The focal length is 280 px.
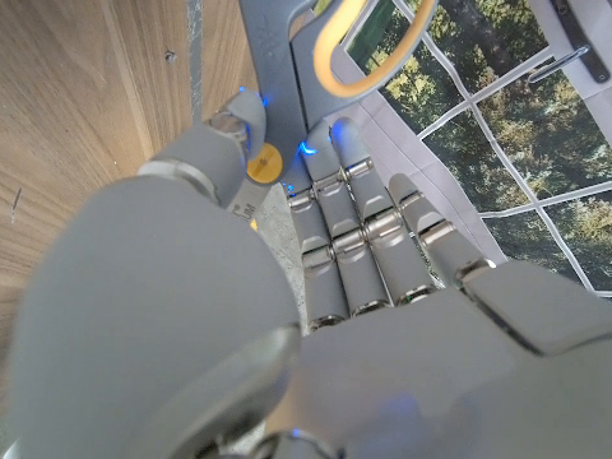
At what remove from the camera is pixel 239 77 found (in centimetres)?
43.7

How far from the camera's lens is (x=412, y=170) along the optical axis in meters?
0.593

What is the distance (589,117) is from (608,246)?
21.0cm

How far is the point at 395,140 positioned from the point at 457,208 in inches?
7.65

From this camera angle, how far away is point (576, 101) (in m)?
0.328

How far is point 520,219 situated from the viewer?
0.483 meters

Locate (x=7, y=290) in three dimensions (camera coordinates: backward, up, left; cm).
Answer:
(-31.9, -5.7, 30.0)

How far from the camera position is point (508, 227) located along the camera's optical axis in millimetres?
514

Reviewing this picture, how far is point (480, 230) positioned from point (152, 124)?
0.605 meters

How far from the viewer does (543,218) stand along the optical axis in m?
0.452

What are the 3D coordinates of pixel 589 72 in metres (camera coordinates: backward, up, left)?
(-0.303, 0.168, -0.330)

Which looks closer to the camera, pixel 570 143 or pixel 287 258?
pixel 570 143

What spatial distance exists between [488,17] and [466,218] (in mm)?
356

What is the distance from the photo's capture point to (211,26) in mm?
301

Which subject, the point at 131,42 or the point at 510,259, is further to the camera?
the point at 510,259

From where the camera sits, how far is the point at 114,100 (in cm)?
26.0

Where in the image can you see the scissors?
[352,51]
